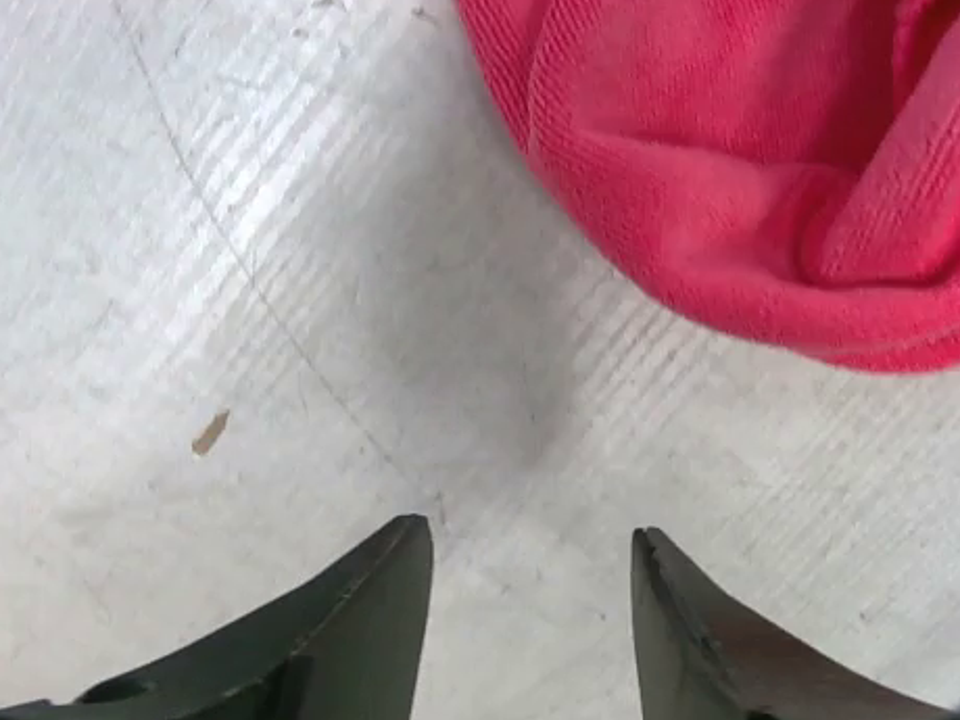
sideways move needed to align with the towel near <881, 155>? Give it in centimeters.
5.8 cm right
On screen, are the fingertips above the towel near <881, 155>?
no
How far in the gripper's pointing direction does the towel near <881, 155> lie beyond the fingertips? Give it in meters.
0.041 m
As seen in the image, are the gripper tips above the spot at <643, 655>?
yes
